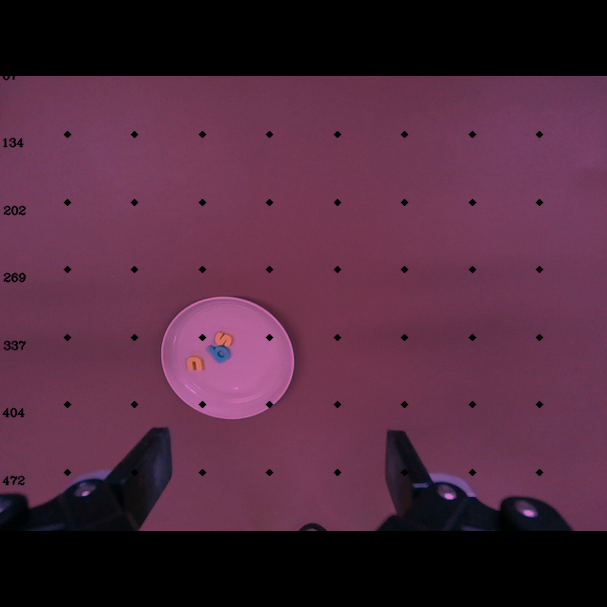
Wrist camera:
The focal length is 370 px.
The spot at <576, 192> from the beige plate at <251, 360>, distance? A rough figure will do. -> 52 centimeters.
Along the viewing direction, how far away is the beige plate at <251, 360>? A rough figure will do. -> 57 centimeters.
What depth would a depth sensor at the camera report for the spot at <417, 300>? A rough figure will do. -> 54 centimeters.
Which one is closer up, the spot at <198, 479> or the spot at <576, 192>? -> The spot at <576, 192>.
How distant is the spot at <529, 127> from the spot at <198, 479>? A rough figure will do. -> 74 centimeters.
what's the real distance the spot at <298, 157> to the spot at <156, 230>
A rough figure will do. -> 22 centimeters.
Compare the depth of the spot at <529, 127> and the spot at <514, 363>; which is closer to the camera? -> The spot at <529, 127>.
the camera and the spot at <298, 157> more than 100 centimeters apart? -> No.
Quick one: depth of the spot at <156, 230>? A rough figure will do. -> 52 centimeters.
